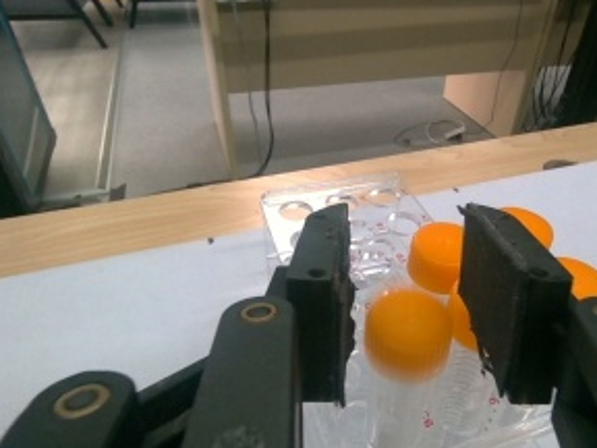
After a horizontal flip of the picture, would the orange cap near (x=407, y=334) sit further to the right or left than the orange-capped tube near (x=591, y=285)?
right
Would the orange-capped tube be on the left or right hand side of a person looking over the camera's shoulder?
right
